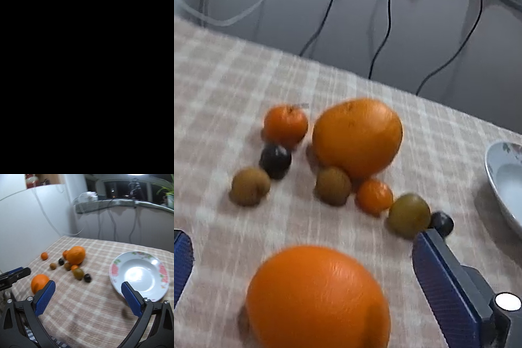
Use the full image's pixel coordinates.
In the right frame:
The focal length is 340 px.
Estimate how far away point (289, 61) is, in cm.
40.9
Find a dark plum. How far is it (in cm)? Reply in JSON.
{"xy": [276, 161], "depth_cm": 25.7}
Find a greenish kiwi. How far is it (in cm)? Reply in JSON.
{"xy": [408, 215], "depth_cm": 23.8}
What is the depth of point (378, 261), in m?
0.224
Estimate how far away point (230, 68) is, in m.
0.361
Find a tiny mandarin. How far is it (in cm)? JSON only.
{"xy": [374, 197], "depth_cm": 25.2}
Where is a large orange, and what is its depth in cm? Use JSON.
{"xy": [319, 312], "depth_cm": 13.0}
